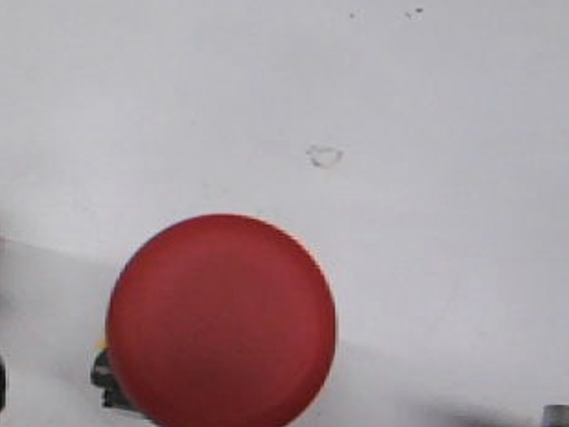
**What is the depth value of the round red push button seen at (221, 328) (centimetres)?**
Seen from the camera, the round red push button seen at (221, 328) lies at a depth of 15.0 centimetres.

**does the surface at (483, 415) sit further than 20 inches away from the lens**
No

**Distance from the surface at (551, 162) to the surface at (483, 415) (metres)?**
Taking depth into account, the surface at (483, 415) and the surface at (551, 162) are 0.074 metres apart.

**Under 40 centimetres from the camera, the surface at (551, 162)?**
Yes

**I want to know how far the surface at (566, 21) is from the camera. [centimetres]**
The surface at (566, 21) lies at roughly 26.6 centimetres from the camera.

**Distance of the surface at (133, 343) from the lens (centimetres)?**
Seen from the camera, the surface at (133, 343) lies at a depth of 14.8 centimetres.

